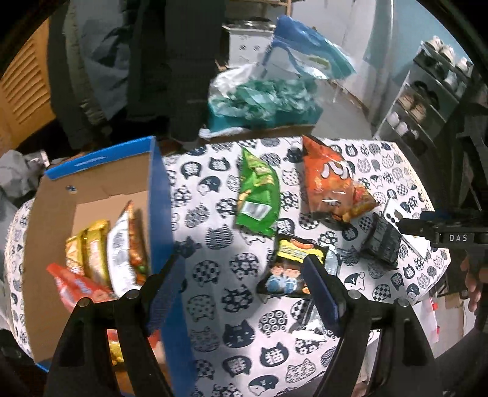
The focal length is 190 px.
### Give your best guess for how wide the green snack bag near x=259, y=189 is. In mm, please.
Something like 60 millimetres.

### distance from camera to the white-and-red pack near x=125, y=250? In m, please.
Roughly 0.189 metres from the viewpoint.

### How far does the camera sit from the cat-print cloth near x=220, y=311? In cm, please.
Maybe 20.8 centimetres.

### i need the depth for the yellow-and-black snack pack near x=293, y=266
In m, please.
Roughly 0.220 metres from the viewpoint.

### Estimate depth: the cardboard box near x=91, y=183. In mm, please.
Its depth is about 239 millimetres.

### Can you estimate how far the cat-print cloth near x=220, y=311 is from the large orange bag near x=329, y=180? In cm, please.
Somewhere around 24.9 centimetres.

